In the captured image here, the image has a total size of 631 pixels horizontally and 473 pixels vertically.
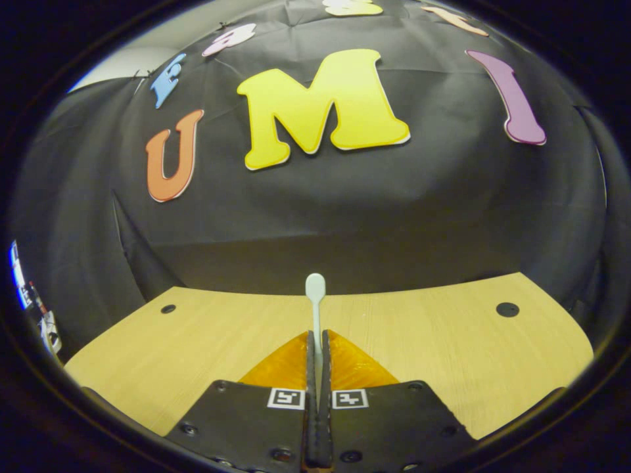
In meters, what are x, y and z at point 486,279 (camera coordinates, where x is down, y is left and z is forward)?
(0.108, -0.390, 0.353)

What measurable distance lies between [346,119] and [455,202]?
26.9 cm

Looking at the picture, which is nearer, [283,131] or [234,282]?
[283,131]

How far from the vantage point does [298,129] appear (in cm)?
37.3

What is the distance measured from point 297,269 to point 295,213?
135mm

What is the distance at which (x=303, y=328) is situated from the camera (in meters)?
0.34

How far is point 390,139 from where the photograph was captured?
12.83 inches

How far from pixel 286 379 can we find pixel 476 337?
0.32 m

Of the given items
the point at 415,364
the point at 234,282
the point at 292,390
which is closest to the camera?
the point at 292,390

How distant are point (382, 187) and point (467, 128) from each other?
8.98 inches

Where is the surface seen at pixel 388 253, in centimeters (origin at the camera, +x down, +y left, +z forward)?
(3.6, -14.0, 38.8)

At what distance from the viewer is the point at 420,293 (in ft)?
1.25

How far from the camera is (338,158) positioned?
36.6 centimetres

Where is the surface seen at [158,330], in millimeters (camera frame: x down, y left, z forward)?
(249, 379, 344)

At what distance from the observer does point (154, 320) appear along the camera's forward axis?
38.8 cm

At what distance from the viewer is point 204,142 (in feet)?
1.47

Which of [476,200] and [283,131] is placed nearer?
[476,200]

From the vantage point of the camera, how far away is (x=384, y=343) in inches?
10.76

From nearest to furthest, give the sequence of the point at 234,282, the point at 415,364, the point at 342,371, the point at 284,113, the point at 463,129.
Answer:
the point at 342,371
the point at 415,364
the point at 463,129
the point at 284,113
the point at 234,282

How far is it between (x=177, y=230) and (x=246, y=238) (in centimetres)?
25.5

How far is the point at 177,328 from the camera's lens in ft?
1.18

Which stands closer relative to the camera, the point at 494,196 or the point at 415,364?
the point at 415,364

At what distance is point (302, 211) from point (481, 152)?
38.1cm
